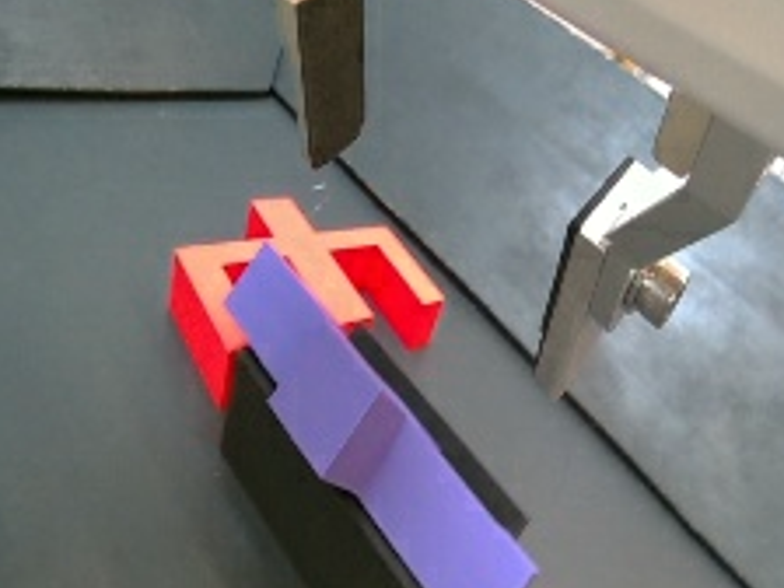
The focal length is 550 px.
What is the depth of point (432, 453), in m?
0.207
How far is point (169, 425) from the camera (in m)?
0.264
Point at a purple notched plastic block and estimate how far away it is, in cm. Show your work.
Location: (337, 411)
Endpoints: (335, 482), (413, 417)
Apparent span = √((413 − 335)² + (482 − 417)²) = 102 px
True span ≈ 3.7 cm
Depth = focal length × true span / apparent span = 550 × 3.7 / 102 = 20.0 cm
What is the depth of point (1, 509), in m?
0.211
